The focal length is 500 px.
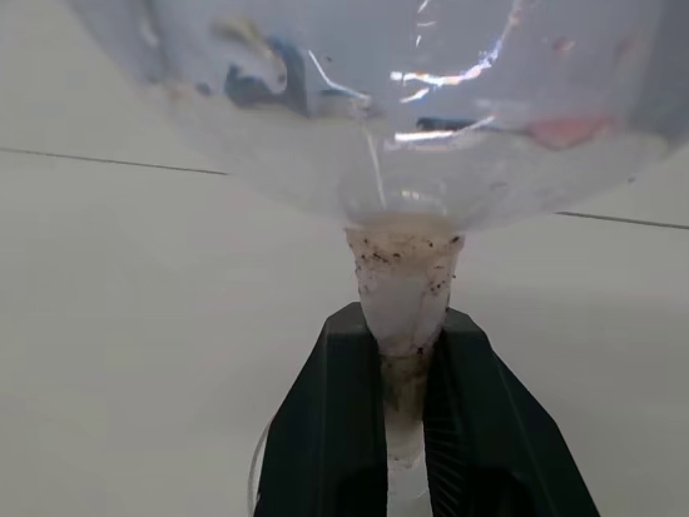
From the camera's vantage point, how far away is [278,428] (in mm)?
64

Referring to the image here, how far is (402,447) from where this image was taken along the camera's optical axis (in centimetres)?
9.1

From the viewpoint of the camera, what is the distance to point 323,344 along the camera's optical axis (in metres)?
0.073

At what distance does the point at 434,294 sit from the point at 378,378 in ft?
0.047

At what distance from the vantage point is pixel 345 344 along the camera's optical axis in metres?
0.073

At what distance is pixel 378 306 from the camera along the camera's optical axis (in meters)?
0.070

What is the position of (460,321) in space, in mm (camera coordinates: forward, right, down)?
(79, 19, 10)

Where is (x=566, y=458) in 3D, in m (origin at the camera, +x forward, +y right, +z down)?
(0.063, 0.029, 0.026)

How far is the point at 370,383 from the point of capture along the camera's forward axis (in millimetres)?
67

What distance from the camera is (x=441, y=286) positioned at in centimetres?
6.9

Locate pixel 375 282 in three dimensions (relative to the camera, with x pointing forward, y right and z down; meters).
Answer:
(0.069, 0.004, 0.003)

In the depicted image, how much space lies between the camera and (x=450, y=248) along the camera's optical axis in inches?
2.66

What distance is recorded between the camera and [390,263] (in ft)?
0.217
